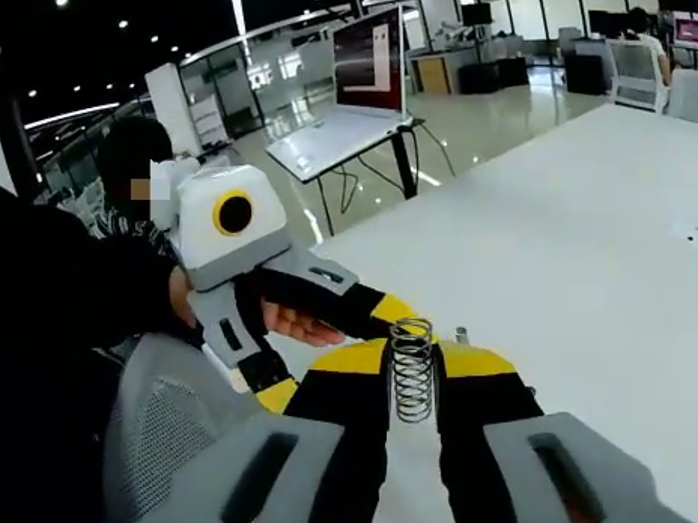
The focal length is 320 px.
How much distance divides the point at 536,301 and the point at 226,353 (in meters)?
0.361

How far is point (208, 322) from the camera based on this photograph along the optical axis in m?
0.172

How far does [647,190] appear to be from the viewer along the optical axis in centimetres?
41.6

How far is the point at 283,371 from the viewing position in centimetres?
16.3

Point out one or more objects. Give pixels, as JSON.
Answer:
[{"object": "spring", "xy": [415, 347]}]

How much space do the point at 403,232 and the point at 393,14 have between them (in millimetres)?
428

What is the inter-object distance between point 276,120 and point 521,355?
5.137 m

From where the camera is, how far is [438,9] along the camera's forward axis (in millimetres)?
3971

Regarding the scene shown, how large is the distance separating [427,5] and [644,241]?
5616mm

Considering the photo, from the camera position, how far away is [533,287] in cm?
37.6

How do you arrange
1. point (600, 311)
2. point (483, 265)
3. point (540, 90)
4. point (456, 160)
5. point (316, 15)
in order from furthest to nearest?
point (316, 15)
point (540, 90)
point (456, 160)
point (483, 265)
point (600, 311)

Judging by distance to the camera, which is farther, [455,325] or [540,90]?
[540,90]

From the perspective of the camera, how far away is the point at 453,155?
2464 mm

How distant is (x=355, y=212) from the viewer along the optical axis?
2.190 metres

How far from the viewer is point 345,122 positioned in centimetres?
71.1

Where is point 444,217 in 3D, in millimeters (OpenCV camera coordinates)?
(181, -83, 584)

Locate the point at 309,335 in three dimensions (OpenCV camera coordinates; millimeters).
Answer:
(-32, 59, 246)

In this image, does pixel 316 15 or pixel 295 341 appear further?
pixel 316 15
